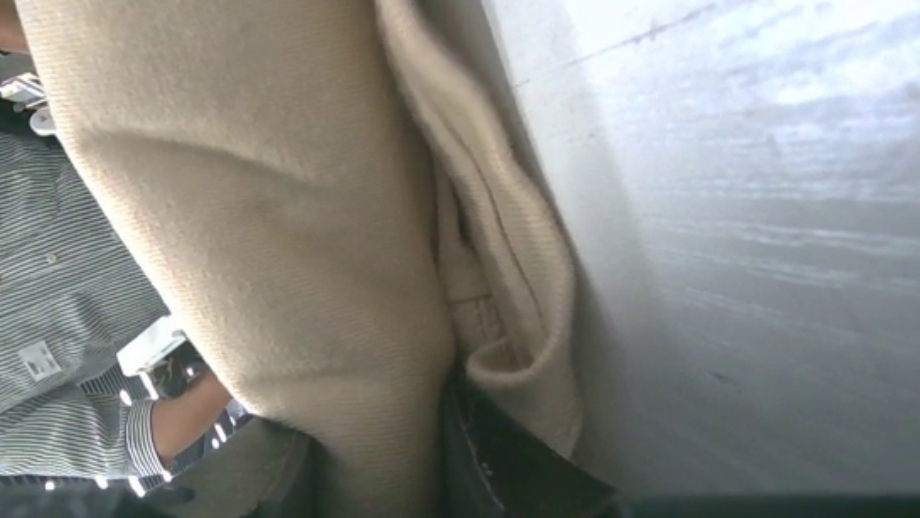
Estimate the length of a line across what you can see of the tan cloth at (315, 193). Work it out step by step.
True size: about 6.0 cm
Endpoints: (152, 278), (488, 105)
Size in pixels = sqrt((488 - 152)^2 + (278 - 105)^2) = 378 px
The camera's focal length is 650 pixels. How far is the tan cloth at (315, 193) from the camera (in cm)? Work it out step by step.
Depth = focal length * true size / size in pixels = 650 * 6.0 / 378 = 10.3 cm
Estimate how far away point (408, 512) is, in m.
0.115
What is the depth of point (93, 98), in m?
0.100
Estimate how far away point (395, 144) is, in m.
0.109
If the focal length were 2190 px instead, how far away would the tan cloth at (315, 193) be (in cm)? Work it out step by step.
Depth = focal length * true size / size in pixels = 2190 * 6.0 / 378 = 34.8 cm
